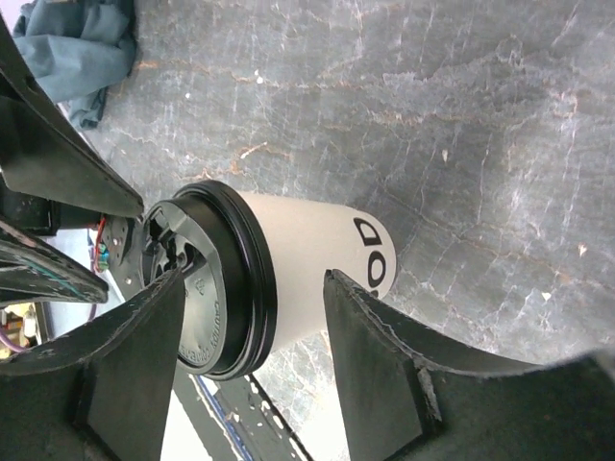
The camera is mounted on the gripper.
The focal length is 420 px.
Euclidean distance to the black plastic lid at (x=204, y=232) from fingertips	26 mm.
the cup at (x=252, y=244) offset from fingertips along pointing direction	15 mm.
